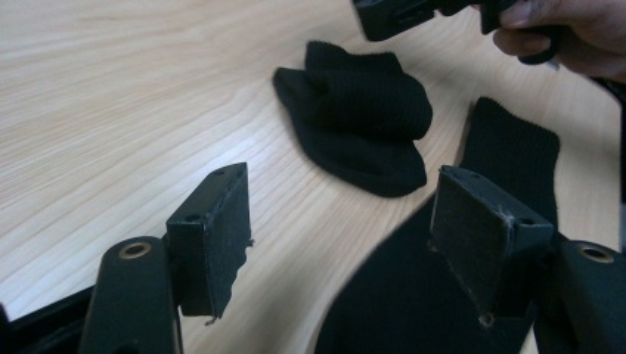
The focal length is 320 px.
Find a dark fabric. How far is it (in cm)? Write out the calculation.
Location: (358, 105)
Endpoints: (286, 108), (426, 131)
Size in the image = √((426 − 286)² + (131 − 108)²) = 142 px
Physical size ≈ 8.6 cm
Distance = focal length × physical size ÷ size in the image = 320 × 8.6 ÷ 142 = 19.4 cm
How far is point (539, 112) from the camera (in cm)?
30.2
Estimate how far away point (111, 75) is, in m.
0.17
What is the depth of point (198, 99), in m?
0.18
